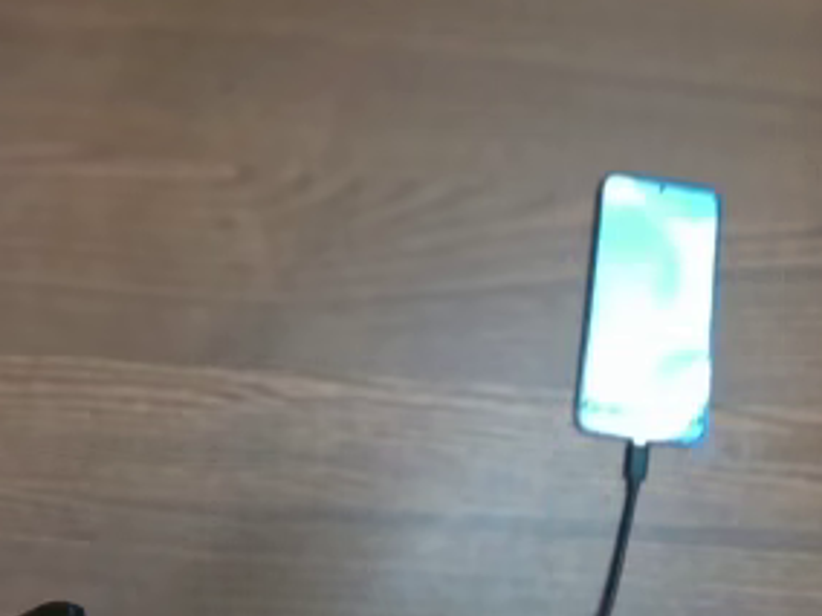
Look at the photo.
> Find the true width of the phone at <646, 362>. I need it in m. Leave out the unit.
0.07
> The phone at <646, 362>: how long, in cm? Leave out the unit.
16
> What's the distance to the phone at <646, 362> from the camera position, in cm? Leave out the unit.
54
